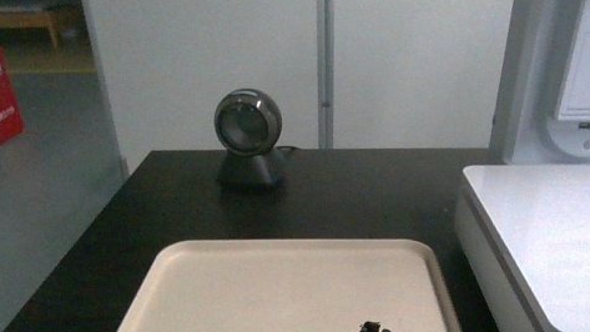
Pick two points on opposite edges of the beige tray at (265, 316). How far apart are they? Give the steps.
Actual size ~ 30.1 cm
Opposite edges: (123, 318), (454, 315)
Size in the image = sqrt((454 - 123)**2 + (318 - 315)**2) = 331 px
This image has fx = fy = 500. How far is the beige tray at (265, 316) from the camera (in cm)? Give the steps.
Distance from the camera = focal length * actual size / size in the image = 500 * 30.1 / 331 = 45.5 cm
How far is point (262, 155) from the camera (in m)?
0.701
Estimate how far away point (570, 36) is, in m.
0.528
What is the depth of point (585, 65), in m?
0.535
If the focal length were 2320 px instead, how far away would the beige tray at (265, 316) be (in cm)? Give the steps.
Distance from the camera = focal length * actual size / size in the image = 2320 * 30.1 / 331 = 211.0 cm
